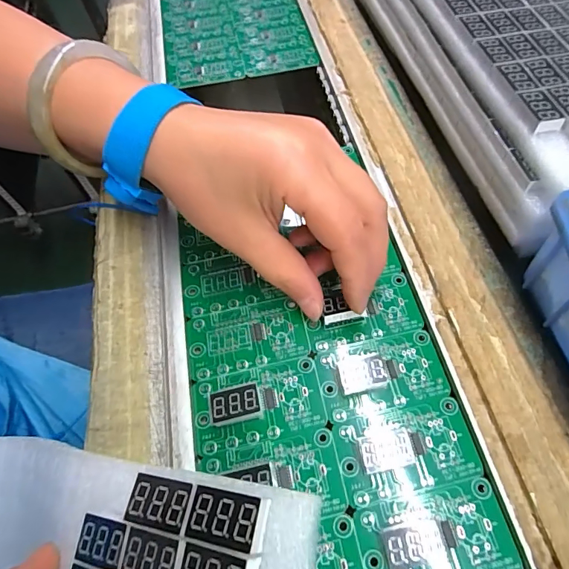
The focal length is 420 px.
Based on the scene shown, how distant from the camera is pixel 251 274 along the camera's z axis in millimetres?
246

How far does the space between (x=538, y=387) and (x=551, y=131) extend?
121 mm

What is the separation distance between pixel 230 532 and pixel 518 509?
0.410 ft

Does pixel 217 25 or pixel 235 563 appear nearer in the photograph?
pixel 235 563

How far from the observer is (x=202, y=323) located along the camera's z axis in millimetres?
233

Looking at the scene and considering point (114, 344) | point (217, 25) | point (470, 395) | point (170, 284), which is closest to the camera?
point (470, 395)

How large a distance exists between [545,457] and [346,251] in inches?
4.87

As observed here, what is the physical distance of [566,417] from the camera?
175 mm

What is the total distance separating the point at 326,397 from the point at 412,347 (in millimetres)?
52

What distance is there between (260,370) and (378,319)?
68mm

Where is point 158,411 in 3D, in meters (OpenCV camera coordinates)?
(-0.057, 0.059, 0.198)

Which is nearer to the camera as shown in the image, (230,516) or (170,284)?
(230,516)

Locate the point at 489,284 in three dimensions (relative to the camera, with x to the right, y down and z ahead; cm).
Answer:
(11.0, 0.0, 21.3)

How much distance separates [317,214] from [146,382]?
11.5cm

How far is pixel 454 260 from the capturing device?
22.5 cm

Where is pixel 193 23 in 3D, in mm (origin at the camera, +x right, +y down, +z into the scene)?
(-84, -246, 402)

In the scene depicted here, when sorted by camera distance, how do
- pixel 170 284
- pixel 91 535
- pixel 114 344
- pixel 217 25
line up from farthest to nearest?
pixel 217 25 → pixel 170 284 → pixel 114 344 → pixel 91 535

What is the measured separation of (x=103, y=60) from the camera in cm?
22.8

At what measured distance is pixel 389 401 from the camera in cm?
19.9

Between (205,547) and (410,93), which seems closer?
(205,547)

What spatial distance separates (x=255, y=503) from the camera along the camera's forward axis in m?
0.120

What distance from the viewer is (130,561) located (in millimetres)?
134

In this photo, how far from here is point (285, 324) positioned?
0.227 metres
